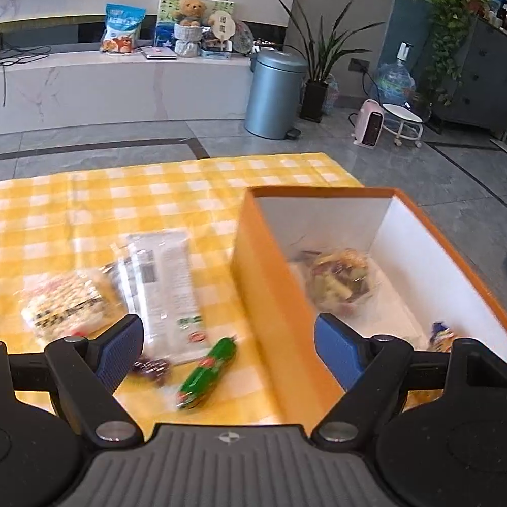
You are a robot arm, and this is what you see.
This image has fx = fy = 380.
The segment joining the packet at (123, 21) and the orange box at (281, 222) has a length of 1.7 m.
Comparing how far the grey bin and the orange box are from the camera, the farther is the grey bin.
